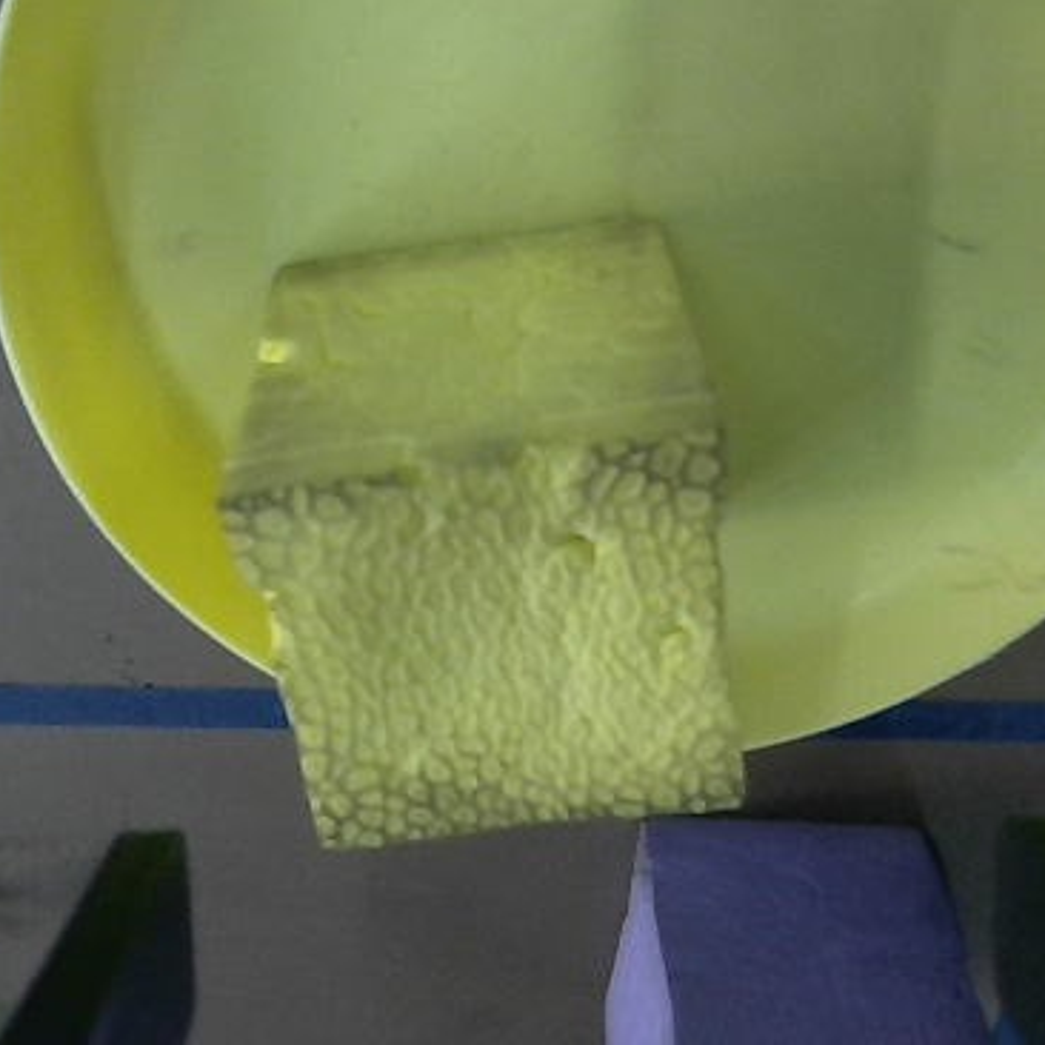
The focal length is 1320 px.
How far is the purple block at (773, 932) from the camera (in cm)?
24.5
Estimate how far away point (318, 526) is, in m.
0.15
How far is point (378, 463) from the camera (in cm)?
15.2
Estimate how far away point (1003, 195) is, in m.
0.20
